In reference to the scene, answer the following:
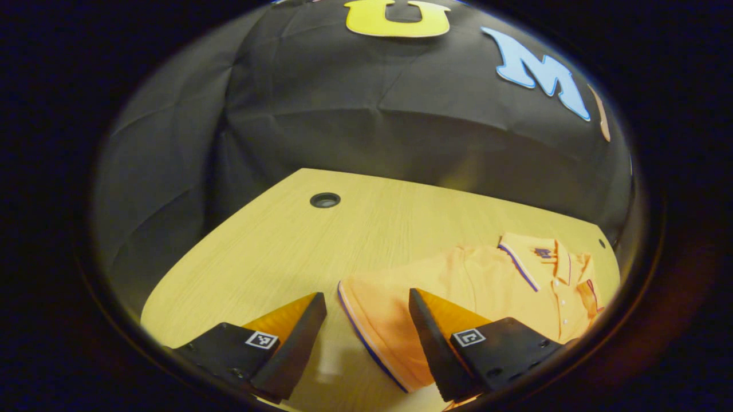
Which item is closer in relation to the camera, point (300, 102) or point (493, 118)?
point (493, 118)

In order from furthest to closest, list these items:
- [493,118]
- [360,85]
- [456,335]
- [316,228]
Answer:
[360,85] > [493,118] > [316,228] > [456,335]

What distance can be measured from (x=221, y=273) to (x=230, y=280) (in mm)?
21

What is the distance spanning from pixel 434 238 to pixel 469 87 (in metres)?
0.39

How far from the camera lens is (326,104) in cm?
38.7

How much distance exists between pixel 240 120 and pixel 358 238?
0.65 meters

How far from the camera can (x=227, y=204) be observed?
648 mm

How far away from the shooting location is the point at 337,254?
0.21 m

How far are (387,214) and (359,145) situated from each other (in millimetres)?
234

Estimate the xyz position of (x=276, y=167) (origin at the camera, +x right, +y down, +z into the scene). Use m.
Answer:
(-0.290, -0.155, 0.523)

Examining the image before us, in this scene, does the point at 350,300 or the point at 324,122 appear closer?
the point at 350,300

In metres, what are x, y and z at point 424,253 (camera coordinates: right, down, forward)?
(0.073, 0.061, 0.217)

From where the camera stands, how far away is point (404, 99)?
337 mm

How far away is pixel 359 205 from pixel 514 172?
38.8 centimetres

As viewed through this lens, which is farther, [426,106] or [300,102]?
[300,102]

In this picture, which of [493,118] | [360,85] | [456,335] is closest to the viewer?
[456,335]

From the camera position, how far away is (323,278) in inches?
7.03

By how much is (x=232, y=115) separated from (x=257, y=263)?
26.96 inches

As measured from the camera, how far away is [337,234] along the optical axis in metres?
0.24

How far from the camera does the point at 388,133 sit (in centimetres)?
38.7

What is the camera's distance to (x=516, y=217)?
0.29 m

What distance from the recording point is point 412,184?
0.40m

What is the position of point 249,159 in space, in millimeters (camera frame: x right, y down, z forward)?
(-422, -207, 538)
